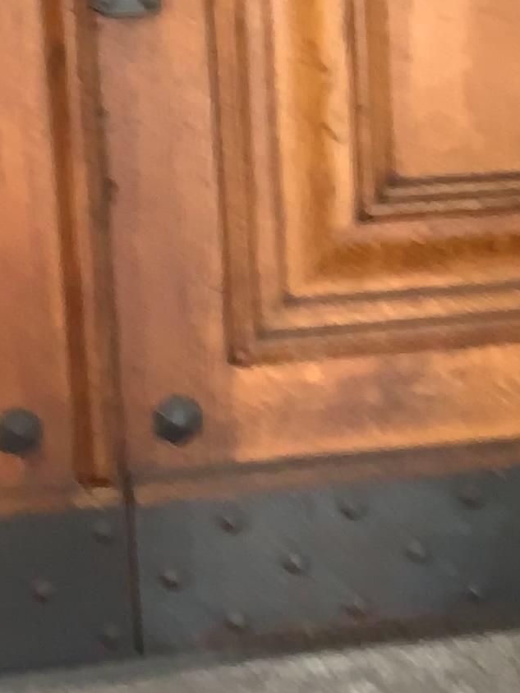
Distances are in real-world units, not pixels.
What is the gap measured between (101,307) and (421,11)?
1.85ft

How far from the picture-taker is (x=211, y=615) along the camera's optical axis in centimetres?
178

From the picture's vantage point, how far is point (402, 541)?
70.5 inches

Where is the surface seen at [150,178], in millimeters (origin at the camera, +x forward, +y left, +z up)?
(1670, 141, 215)

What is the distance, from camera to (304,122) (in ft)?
5.52

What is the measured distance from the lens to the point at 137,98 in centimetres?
165

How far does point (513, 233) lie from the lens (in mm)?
1729

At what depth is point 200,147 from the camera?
5.49 ft

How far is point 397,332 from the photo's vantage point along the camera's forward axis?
5.73 feet

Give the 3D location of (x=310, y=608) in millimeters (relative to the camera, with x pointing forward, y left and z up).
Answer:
(1791, -69, -348)

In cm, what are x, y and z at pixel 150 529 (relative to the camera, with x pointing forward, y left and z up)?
(175, 14, -24)

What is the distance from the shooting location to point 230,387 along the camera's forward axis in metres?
1.74

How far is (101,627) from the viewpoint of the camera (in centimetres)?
176
